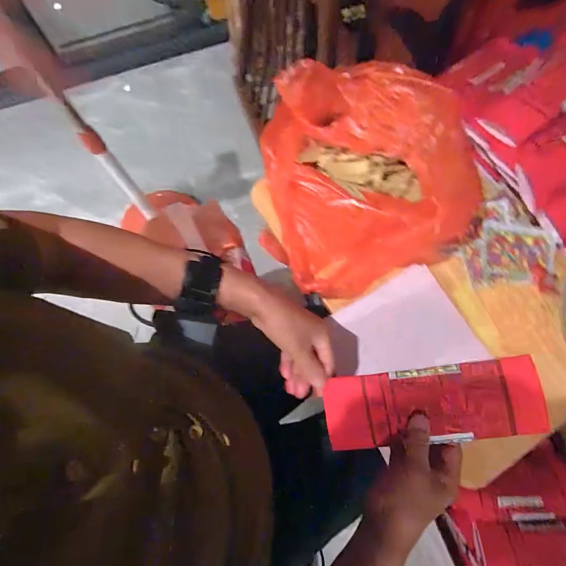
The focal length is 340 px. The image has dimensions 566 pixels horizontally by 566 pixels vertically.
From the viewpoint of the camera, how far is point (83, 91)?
1.337 m

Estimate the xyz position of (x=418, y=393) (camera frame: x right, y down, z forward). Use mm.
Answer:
(144, 117, 343)

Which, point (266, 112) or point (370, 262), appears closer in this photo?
point (370, 262)

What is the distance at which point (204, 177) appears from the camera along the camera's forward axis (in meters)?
1.367

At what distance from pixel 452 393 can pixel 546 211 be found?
1.183 feet

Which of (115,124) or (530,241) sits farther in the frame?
(115,124)

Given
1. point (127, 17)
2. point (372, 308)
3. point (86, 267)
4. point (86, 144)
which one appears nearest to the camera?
point (86, 267)

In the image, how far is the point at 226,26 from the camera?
4.315 feet

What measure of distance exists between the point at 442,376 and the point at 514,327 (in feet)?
0.712

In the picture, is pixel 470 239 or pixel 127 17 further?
pixel 127 17

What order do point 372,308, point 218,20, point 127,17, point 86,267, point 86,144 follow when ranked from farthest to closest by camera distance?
point 127,17 > point 218,20 > point 86,144 > point 372,308 > point 86,267

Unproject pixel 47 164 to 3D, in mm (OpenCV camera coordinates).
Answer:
(-532, -263, 842)

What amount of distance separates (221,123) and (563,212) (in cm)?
119.1

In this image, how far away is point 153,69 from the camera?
1481 millimetres

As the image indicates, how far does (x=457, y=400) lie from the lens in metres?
0.330

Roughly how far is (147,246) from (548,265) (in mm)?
553

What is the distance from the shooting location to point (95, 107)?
4.378 feet

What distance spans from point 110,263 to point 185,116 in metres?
1.192

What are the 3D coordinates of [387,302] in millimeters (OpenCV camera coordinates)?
(153, 30, 486)

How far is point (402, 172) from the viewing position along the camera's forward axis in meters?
0.542

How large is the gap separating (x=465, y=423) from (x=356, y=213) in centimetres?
30.2

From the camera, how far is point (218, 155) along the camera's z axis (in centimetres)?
136.7

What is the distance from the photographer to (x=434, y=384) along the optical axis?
341 mm
